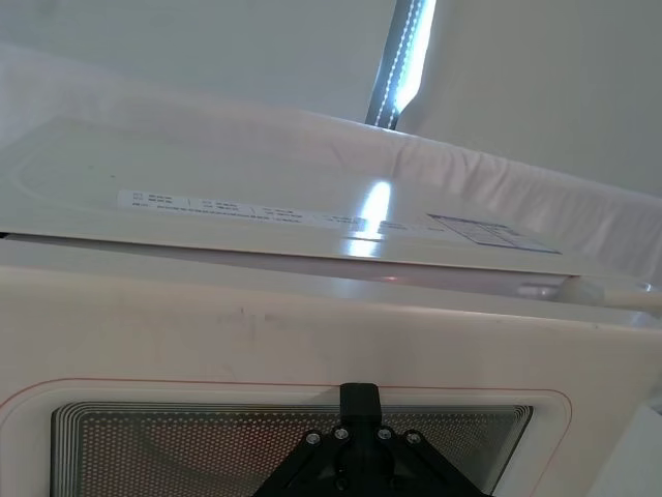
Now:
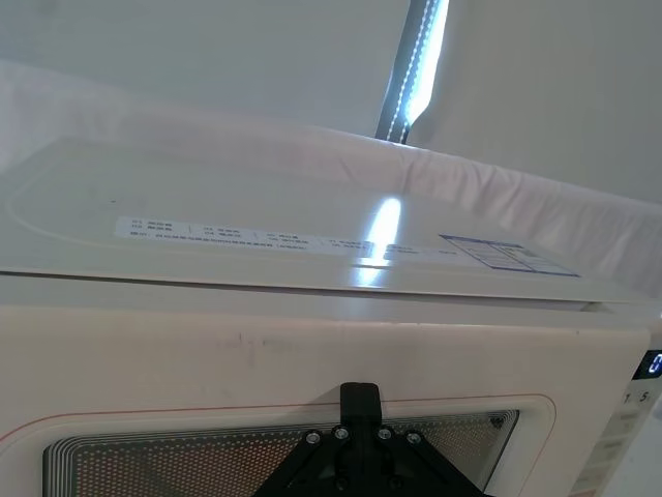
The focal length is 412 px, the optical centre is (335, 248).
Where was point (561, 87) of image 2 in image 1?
[546, 76]
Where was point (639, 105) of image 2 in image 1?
[622, 94]
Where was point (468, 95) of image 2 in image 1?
[456, 83]
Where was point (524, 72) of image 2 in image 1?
[511, 61]
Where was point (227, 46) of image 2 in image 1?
[217, 31]
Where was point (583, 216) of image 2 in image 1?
[567, 202]
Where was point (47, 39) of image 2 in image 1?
[34, 22]
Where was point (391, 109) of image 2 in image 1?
[380, 97]
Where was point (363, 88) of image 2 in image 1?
[353, 75]
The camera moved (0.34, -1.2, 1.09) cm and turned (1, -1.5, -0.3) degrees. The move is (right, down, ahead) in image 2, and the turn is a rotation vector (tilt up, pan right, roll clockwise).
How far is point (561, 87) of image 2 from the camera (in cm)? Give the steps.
In image 1: (546, 76)
Lens distortion: small
With the camera's turn undone = (546, 76) rotated by (-1, 1.5, 0.3) degrees = (559, 83)
Shift in y = 83 - 87 = -4 px, too small to triangulate
Depth by eye ≈ 80.2 cm
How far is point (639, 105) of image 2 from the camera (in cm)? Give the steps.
In image 1: (622, 94)
Lens distortion: small
With the camera's turn undone = (622, 94) rotated by (-1, 1.5, 0.3) degrees = (637, 101)
Shift in y = 101 - 105 = -4 px, too small to triangulate
Depth by eye ≈ 86.4 cm
